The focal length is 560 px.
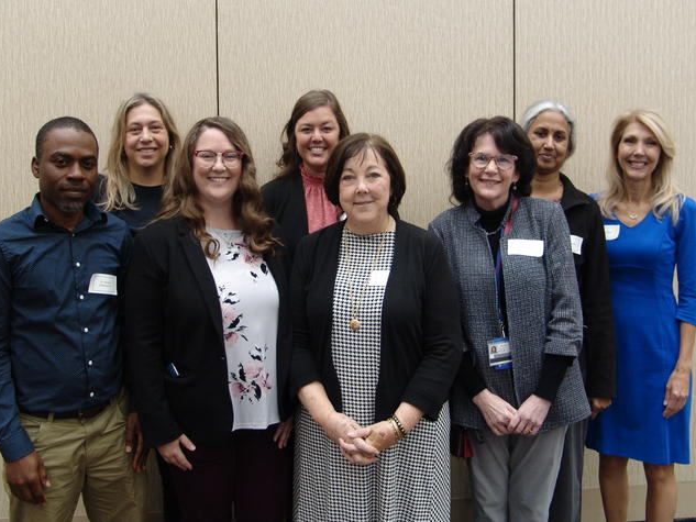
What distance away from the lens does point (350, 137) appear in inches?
75.9

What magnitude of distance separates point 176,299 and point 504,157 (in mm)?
1245

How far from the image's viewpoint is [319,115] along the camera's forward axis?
2400 millimetres

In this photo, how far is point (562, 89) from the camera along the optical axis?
3.01m

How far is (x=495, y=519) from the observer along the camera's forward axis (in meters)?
2.11

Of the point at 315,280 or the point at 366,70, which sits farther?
the point at 366,70

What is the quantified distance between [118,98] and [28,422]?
1615mm

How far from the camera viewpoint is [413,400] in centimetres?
182

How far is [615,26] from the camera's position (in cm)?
302

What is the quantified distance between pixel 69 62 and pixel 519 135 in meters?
2.13

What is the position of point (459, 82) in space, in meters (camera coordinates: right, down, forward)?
(0.57, -0.92, 2.93)

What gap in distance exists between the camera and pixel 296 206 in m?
2.41

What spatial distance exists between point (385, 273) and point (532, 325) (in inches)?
22.4

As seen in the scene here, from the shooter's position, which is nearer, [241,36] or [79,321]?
[79,321]

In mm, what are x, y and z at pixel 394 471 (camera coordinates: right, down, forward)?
(153, 703, 1881)

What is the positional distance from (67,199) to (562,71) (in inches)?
98.0

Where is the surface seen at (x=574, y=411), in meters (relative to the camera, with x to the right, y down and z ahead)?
(0.82, 0.54, 2.06)

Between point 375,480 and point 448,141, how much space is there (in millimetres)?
1786

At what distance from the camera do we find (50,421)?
1.85 metres

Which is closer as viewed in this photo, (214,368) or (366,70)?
(214,368)

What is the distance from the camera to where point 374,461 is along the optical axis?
6.11 feet
